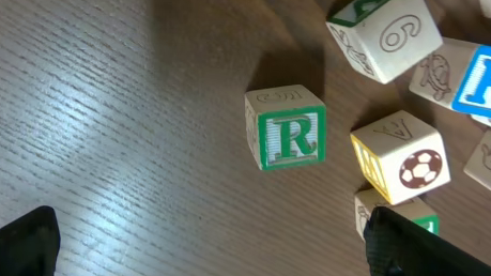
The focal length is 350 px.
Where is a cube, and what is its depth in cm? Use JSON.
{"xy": [397, 143], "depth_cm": 16.0}
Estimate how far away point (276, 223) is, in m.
0.202
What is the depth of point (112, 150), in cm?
17.8
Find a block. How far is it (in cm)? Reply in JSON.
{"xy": [383, 29], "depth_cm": 13.8}
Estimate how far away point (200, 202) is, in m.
0.193
